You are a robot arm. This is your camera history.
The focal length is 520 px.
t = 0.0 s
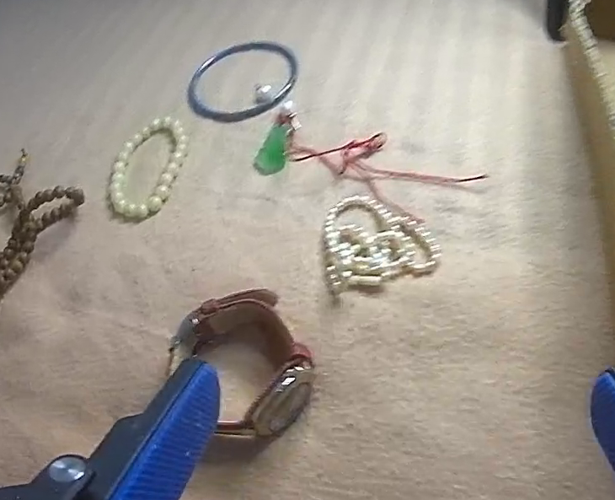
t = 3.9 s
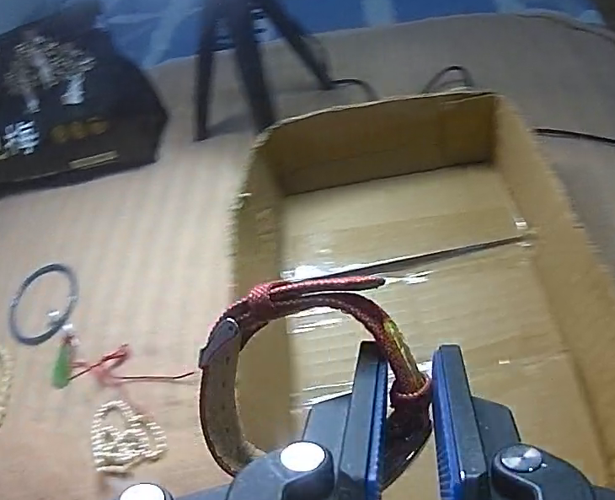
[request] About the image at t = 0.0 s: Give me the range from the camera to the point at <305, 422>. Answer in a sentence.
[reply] The camera sees the point at <305, 422> at a depth of 19.9 cm.
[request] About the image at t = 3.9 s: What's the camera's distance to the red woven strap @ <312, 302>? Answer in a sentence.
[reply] The red woven strap @ <312, 302> lies at roughly 11.6 cm from the camera.
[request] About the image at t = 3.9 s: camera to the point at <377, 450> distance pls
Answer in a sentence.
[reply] The camera sees the point at <377, 450> at a depth of 8.4 cm.
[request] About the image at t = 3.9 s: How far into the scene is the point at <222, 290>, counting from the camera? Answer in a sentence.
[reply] The distance from the camera to the point at <222, 290> is 34.2 cm.
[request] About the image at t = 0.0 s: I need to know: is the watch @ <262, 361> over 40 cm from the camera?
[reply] no
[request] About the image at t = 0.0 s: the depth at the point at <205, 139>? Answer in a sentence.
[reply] Measured from the camera, the point at <205, 139> is 28.9 cm away.
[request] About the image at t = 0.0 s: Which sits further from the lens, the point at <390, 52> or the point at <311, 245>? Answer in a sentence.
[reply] Of the point at <311, 245> and the point at <390, 52>, the more remote from the camera is the point at <390, 52>.
